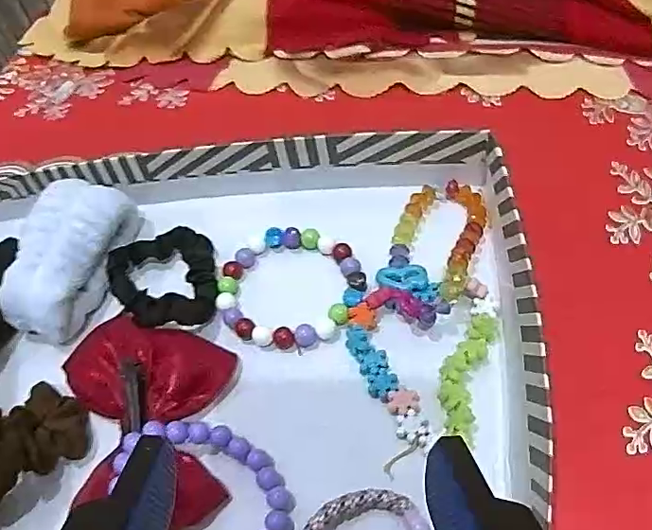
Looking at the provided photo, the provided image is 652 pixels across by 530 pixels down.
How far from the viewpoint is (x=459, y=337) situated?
245mm

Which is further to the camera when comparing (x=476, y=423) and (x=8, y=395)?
(x=8, y=395)

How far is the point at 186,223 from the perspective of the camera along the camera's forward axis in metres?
0.31

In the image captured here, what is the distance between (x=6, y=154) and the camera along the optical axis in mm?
389

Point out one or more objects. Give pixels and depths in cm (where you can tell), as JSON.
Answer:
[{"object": "purple bead bracelet", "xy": [235, 503]}, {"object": "brown scrunchie", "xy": [22, 436], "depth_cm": 22.5}, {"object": "red bow clip", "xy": [154, 375], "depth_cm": 23.8}, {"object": "black scrunchie", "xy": [164, 275], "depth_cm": 28.9}, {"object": "multicoloured bead bracelet", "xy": [291, 285]}]

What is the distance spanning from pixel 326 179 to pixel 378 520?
0.17m

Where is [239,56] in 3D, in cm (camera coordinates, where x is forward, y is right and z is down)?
(39.1, -5.9, -14.8)

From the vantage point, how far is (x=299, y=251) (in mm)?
285

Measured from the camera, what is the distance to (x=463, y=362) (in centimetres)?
23.2

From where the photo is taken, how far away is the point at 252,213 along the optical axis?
0.998 ft

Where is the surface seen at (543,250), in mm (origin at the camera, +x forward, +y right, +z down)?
(272, 106, -8)

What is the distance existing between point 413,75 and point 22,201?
0.839 ft

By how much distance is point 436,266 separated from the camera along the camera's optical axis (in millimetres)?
268

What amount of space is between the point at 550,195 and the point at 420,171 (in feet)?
0.23

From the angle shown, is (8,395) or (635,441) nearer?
(635,441)

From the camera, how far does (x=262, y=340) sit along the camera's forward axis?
0.829ft

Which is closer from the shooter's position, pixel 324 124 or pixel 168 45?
pixel 324 124

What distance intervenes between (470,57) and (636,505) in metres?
0.28
